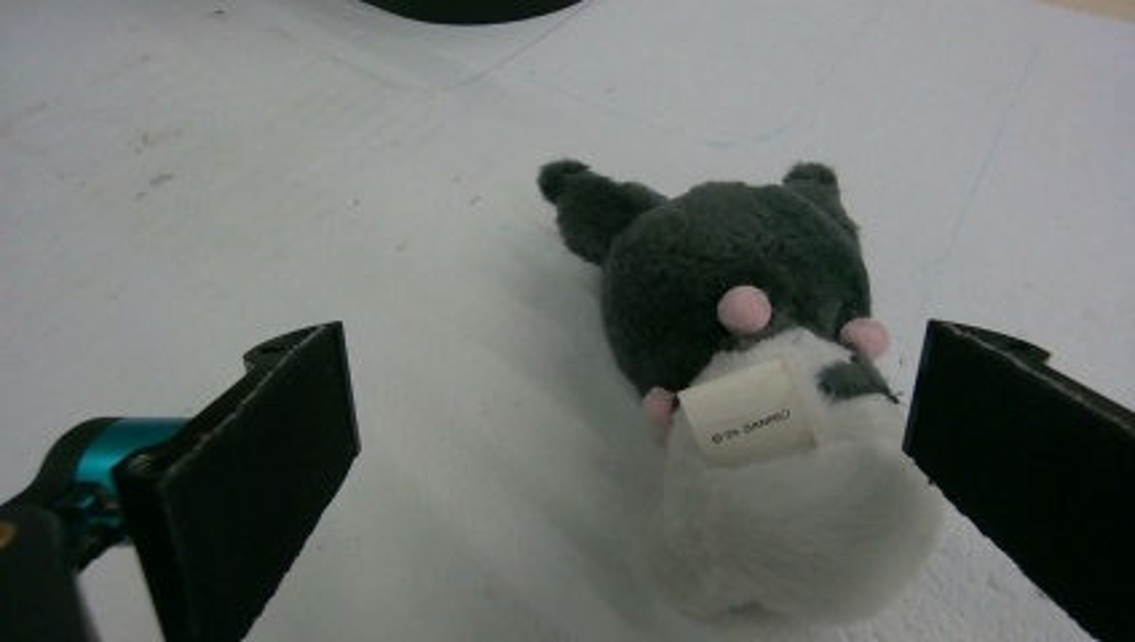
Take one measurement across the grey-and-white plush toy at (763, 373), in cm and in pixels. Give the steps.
Real span ≈ 5.2 cm
Edge pixels: (646, 408), (888, 338)
Span in pixels = sqrt((888 - 646)^2 + (408 - 338)^2) = 252 px
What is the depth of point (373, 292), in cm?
18.8
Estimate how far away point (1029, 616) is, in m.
0.13
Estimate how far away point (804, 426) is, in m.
0.09
